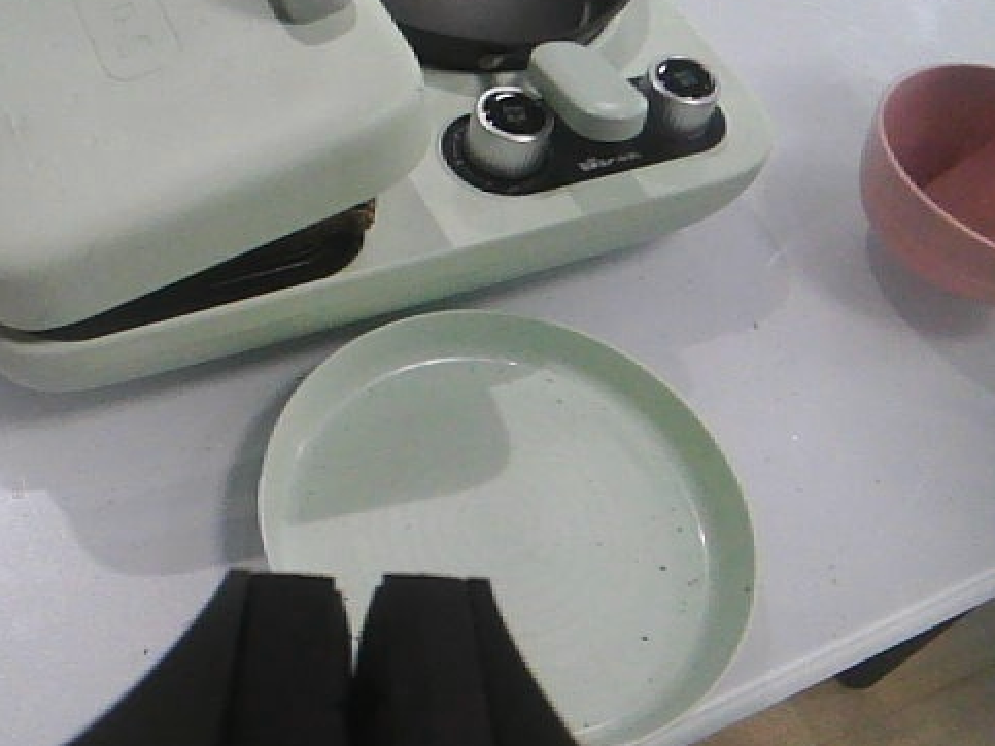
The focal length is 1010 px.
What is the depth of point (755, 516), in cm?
40.7
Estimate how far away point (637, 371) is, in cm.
41.7
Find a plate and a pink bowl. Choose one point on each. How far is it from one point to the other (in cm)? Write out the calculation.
Plate: at (462, 444), depth: about 40.5 cm
Pink bowl: at (942, 143), depth: about 50.6 cm
Difference in the image plane: about 28.8 cm
Depth difference = 50.6 - 40.5 = 10.1 cm
Total distance = sqrt(difference in the image plane^2 + depth difference^2) = sqrt(28.8^2 + 10.1^2) = 30.5 cm
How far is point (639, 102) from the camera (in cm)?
38.2
